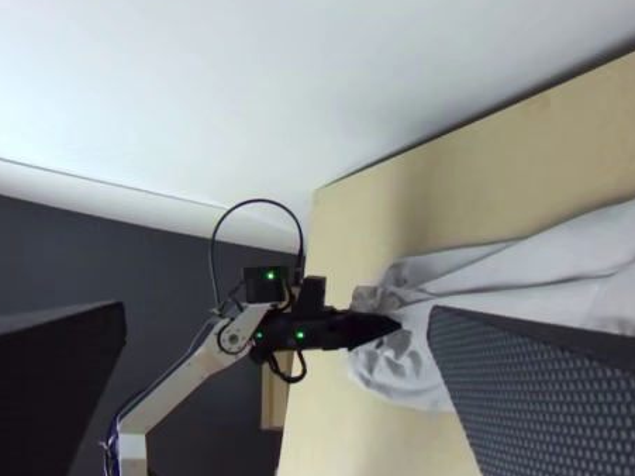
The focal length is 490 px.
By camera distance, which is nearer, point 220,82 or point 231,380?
point 220,82

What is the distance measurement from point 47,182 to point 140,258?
22.32 inches

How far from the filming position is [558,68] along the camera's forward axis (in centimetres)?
48.0

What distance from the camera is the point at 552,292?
429mm

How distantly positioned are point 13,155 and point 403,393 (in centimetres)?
104.0

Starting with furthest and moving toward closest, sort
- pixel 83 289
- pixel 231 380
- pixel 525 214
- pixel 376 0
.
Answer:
pixel 231 380, pixel 83 289, pixel 525 214, pixel 376 0

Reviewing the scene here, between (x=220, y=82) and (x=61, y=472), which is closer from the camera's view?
(x=61, y=472)

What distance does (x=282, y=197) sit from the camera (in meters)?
1.118

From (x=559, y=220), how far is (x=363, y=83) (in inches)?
11.47

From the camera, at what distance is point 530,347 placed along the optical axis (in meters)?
0.073

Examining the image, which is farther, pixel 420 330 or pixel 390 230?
pixel 390 230

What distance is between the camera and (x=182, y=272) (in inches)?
72.33

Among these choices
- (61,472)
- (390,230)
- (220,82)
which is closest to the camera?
(61,472)

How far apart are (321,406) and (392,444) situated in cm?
22.5

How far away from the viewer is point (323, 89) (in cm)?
61.1

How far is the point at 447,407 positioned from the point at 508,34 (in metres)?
0.422

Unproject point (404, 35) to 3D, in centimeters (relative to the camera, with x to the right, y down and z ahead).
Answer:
(9.5, -21.1, 47.5)

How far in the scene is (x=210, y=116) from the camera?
0.724m

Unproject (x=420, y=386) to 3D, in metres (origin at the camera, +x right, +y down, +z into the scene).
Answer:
(0.134, 0.192, 0.596)

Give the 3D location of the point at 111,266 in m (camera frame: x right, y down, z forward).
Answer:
(-0.775, 0.120, 1.723)

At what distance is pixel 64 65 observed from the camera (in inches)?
22.86

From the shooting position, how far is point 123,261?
174.3cm

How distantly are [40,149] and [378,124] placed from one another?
0.775 meters
